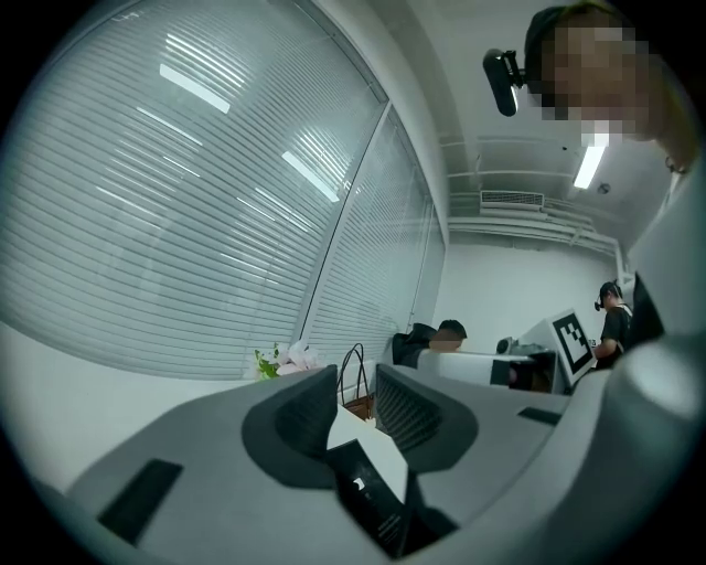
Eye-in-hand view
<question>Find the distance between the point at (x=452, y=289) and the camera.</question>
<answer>The point at (x=452, y=289) sits about 211.8 cm away.</answer>
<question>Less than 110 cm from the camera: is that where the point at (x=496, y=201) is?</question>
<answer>no</answer>
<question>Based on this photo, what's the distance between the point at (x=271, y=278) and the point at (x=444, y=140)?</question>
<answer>247.3 cm</answer>
